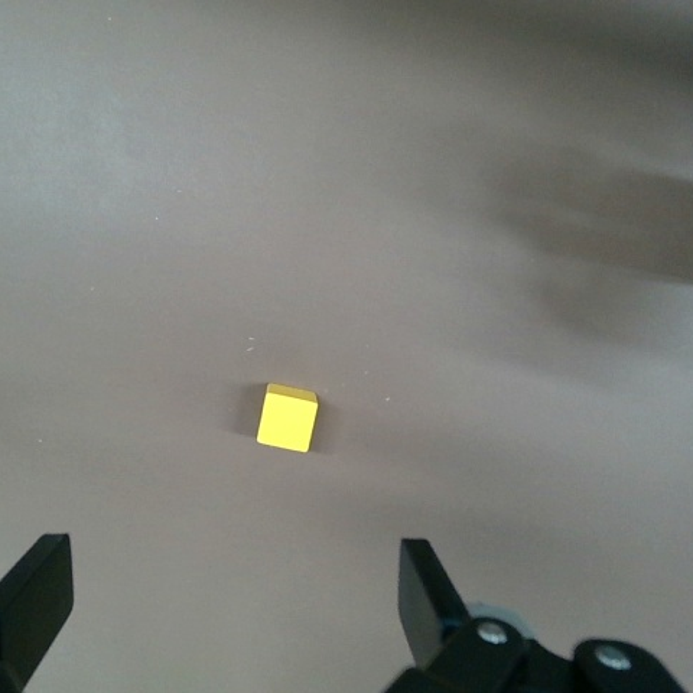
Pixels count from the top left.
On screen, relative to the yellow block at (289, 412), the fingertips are lower.
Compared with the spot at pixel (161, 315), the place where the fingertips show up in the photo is lower.
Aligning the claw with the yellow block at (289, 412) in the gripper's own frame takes 25 mm right and 41 mm down.
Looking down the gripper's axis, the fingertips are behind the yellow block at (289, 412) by 354 mm.
